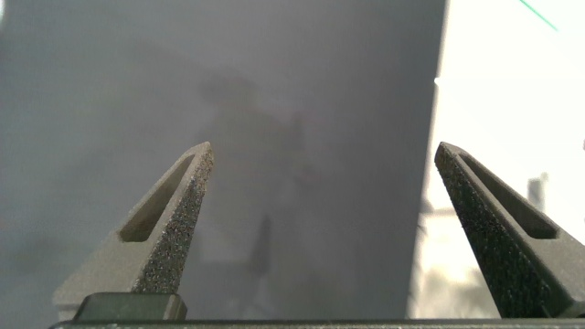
(1) Is the point at (x=301, y=167) more in the foreground than the point at (x=19, y=146)?
Solution: no
(2) Looking at this photo, what's the depth of the point at (x=262, y=66)? Give it in cm.
Solution: approx. 38.9 cm
(3) How far is the point at (x=262, y=66) located from the point at (x=438, y=106)? Give it in cm.
Solution: approx. 30.5 cm
(4) If you stretched a string from the point at (x=239, y=281) straight to the point at (x=253, y=39), how long would it be? Give it in cm.
Solution: approx. 30.2 cm
